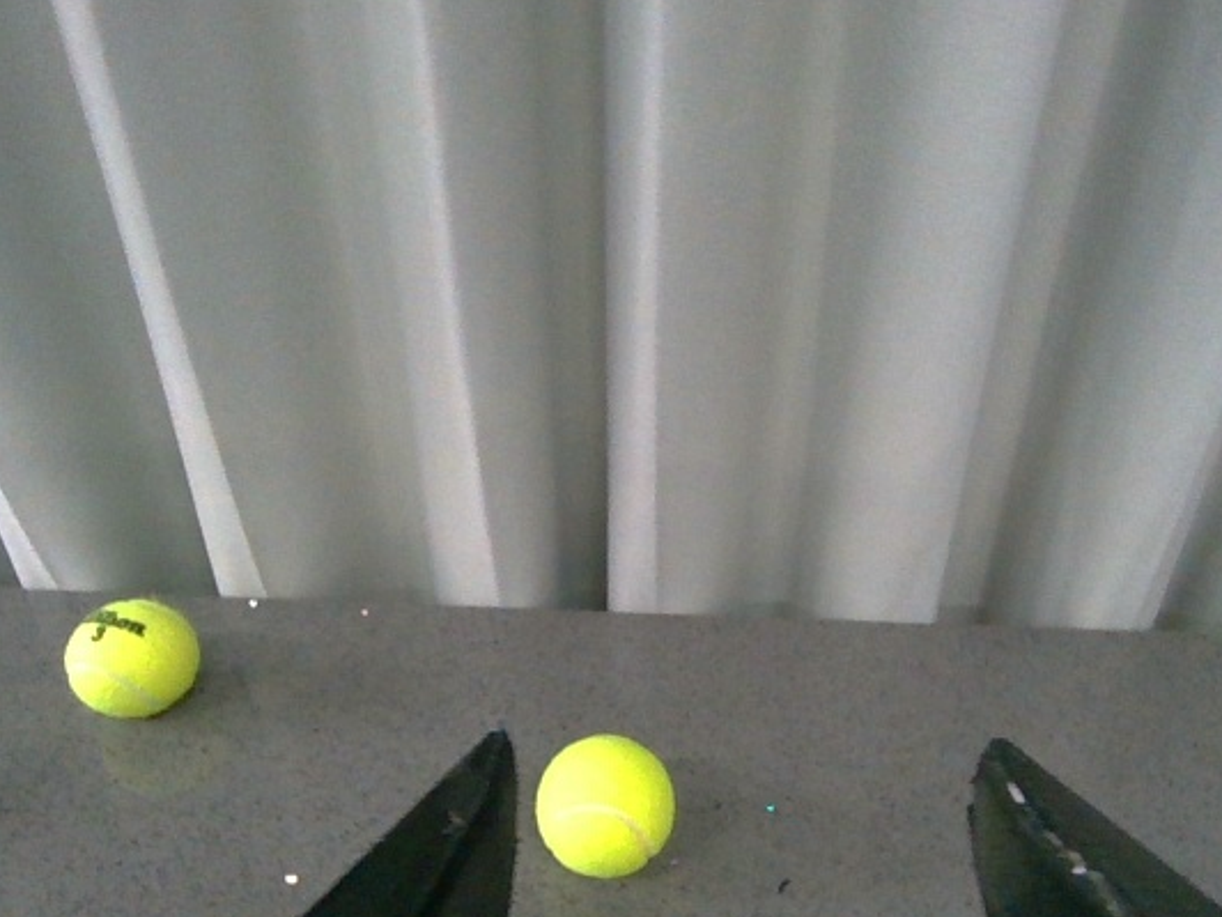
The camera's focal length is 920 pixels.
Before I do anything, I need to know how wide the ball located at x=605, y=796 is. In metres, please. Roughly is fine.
0.07 m

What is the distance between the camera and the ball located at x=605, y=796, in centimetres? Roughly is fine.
42 cm

